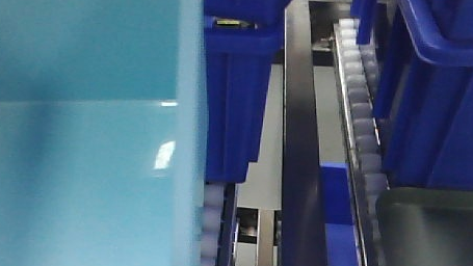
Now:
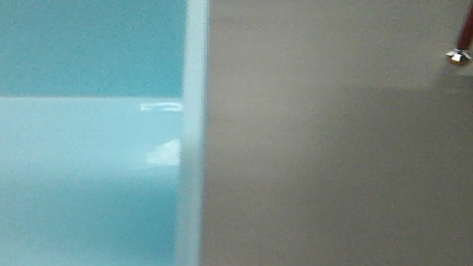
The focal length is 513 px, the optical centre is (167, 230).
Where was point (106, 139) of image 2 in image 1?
[90, 194]
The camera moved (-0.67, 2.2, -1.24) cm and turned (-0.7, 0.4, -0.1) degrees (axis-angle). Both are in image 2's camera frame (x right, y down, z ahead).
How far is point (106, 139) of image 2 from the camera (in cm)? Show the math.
In image 1: (90, 194)
Lens distortion: small
With the camera's turn undone = (90, 194) rotated by (0.7, -0.4, 0.1) degrees = (86, 188)
Shift in y = 188 - 139 = 49 px
Pixels from centre = 188 - 230 = -42 px
Depth = (focal length * move down - pixels from centre * move ahead) / shift = (513 * 2.2 - (-42) * (-1.24)) / 49 = (1128.6 - 52.08) / 49 = 1076.52 / 49 = 22.0 cm
